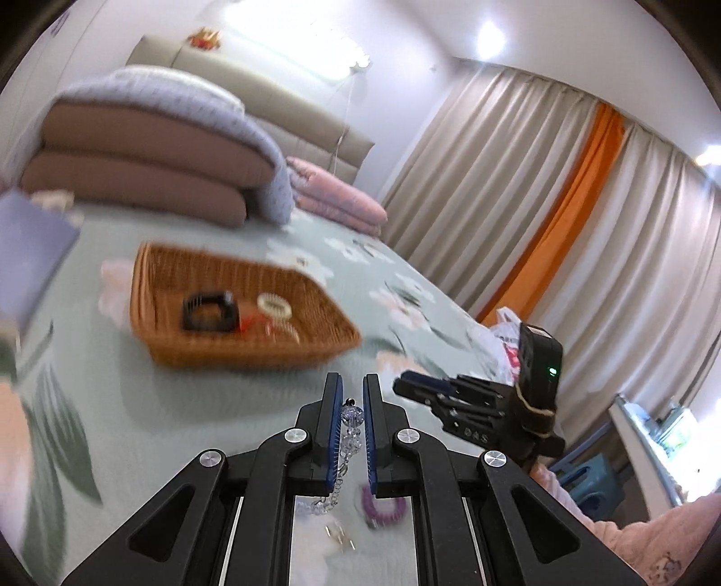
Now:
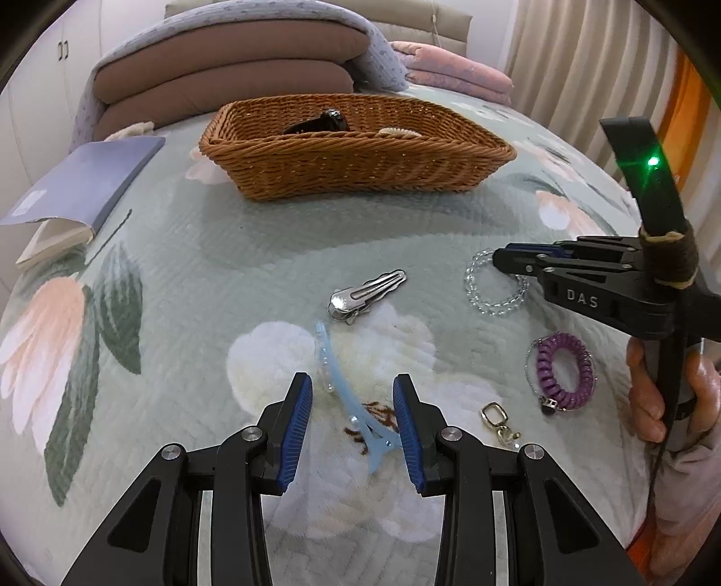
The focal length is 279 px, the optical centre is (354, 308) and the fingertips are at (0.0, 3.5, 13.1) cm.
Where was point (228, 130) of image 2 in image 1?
[147, 292]
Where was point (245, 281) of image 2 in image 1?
[163, 442]
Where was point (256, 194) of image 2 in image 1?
[164, 362]
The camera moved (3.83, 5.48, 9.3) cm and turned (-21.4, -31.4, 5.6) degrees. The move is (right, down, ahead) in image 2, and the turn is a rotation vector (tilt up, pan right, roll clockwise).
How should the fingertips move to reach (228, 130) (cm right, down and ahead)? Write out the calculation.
In image 1: (147, 292)
Lens distortion: too large to triangulate
Depth by eye ≈ 20.2 cm
Right of the camera ≈ -11.9 cm
Down from the camera ≈ -16.7 cm
Offset = (right, down, depth) − fingertips = (-11.9, -16.7, 20.2) − (0.0, 3.5, 13.1) = (-11.9, -20.2, 7.1) cm
Between the fingers? no
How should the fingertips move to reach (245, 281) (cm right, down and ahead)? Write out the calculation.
In image 1: (163, 442)
Lens distortion: too large to triangulate
Depth by eye ≈ 16.1 cm
Right of the camera ≈ -6.7 cm
Down from the camera ≈ -1.6 cm
Offset = (right, down, depth) − fingertips = (-6.7, -1.6, 16.1) − (0.0, 3.5, 13.1) = (-6.7, -5.1, 3.0) cm
Between the fingers? no
